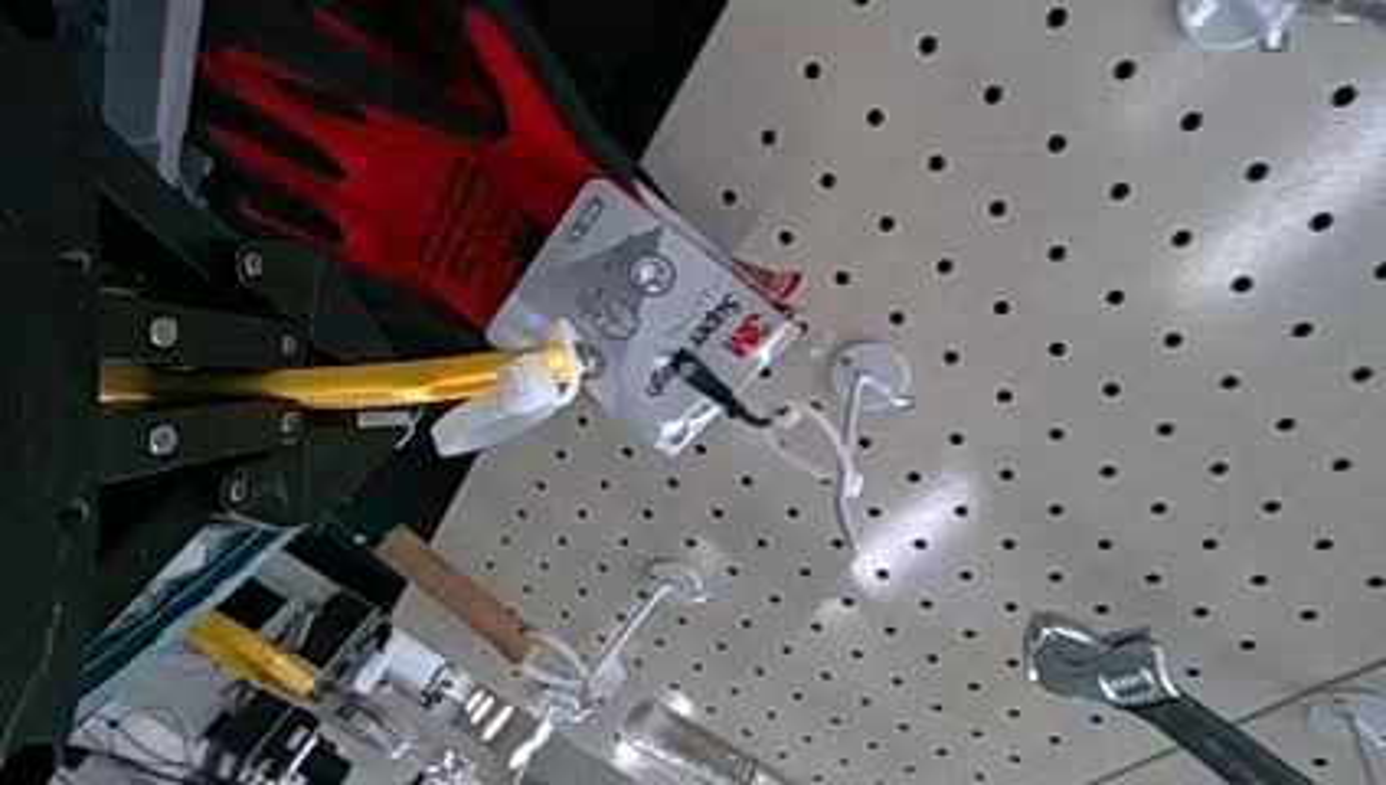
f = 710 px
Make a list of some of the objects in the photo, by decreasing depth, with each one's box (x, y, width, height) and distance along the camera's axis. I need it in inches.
1. brown wooden handle: [376, 527, 163, 140], 13.1 in
2. white pegboard hook: [830, 340, 85, 210], 12.2 in
3. metal adjustable wrench: [1023, 612, 291, 173], 9.7 in
4. red and black glove: [196, 0, 441, 327], 9.0 in

